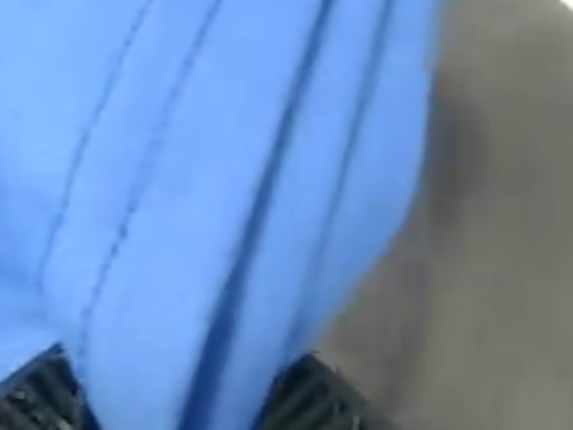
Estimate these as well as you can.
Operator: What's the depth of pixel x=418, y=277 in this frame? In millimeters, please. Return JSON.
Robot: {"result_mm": 267}
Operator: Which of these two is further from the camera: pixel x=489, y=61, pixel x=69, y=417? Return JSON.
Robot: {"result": "pixel x=489, y=61"}
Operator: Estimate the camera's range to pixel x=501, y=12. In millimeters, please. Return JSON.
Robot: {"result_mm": 257}
